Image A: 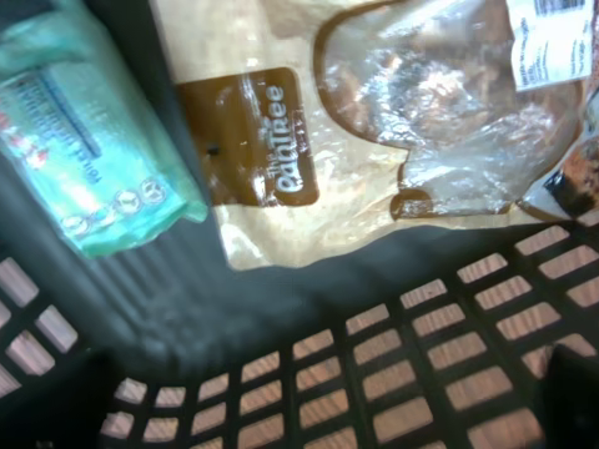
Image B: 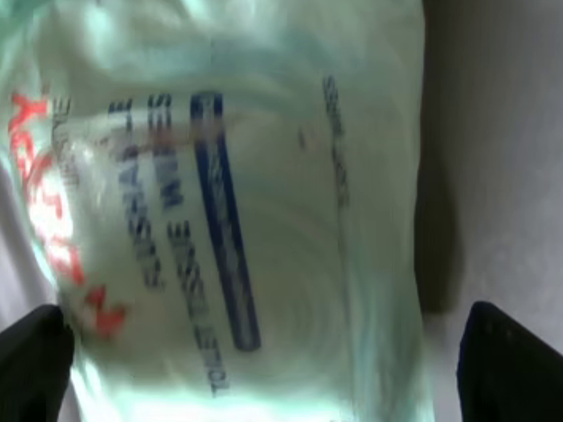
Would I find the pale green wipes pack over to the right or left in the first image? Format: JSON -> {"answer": "left"}
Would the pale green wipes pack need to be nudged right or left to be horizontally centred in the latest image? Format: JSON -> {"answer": "right"}
